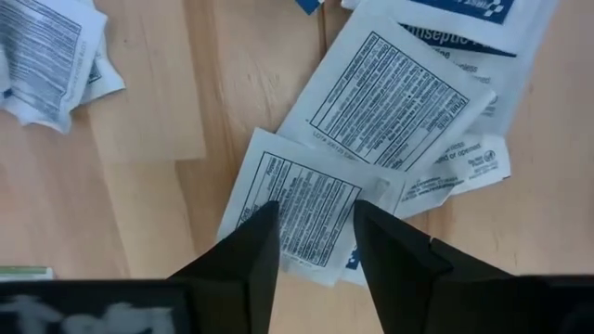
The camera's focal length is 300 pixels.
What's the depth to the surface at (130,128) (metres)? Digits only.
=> 0.112
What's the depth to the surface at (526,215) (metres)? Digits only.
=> 0.105
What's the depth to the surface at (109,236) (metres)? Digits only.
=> 0.125
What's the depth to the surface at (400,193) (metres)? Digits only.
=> 0.106
